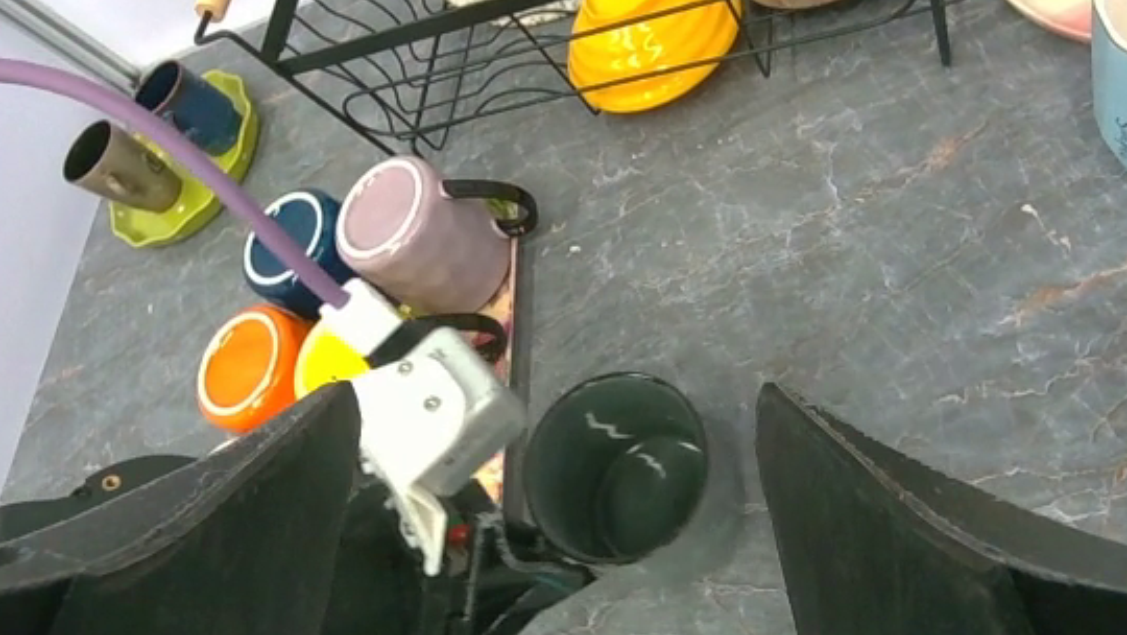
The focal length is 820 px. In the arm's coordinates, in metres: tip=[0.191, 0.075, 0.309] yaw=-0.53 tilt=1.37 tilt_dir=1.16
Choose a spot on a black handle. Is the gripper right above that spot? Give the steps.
Black handle: pixel (456, 186)
Where the gripper would land: (870, 585)
Gap right in the picture ≈ -0.191 m
Gap up in the picture ≈ 0.237 m
Picture right, in the arm's axes = (cos(yaw), sin(yaw)) = (cos(-0.53), sin(-0.53)) = (0.863, -0.506)
Picture up, in the arm's axes = (-sin(yaw), cos(yaw)) = (0.506, 0.863)
Move = gap right · picture right + gap up · picture up = -0.191 · (0.863, -0.506) + 0.237 · (0.506, 0.863) = (-0.045, 0.301) m
New position = tip + move = (0.191, 0.075) + (-0.045, 0.301) = (0.146, 0.376) m
Distance to move = √((-0.045)² + 0.301²) = 0.304 m
Lined up (within 0.02 m)? 0.304 ≥ 0.02, so no
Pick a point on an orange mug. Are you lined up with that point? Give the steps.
Orange mug: pixel (247, 368)
Where the gripper would land: (870, 585)
Gap right in the picture ≈ -0.341 m
Gap up in the picture ≈ 0.143 m
Picture right, in the arm's axes = (cos(yaw), sin(yaw)) = (cos(-0.53), sin(-0.53)) = (0.863, -0.506)
Picture up, in the arm's axes = (-sin(yaw), cos(yaw)) = (0.506, 0.863)
Move = gap right · picture right + gap up · picture up = -0.341 · (0.863, -0.506) + 0.143 · (0.506, 0.863) = (-0.222, 0.296) m
New position = tip + move = (0.191, 0.075) + (-0.222, 0.296) = (-0.031, 0.371) m
Distance to move = √((-0.222)² + 0.296²) = 0.370 m
Lined up (within 0.02 m)? 0.370 ≥ 0.02, so no
